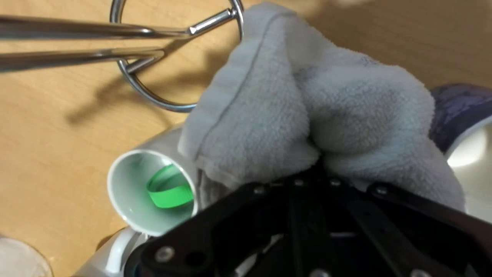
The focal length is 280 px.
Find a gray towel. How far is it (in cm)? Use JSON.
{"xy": [346, 111], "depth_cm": 11.6}
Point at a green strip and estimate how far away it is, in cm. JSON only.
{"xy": [171, 197], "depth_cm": 24.2}
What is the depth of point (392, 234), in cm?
8.7
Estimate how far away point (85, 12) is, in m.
0.273
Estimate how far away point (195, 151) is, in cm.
13.1
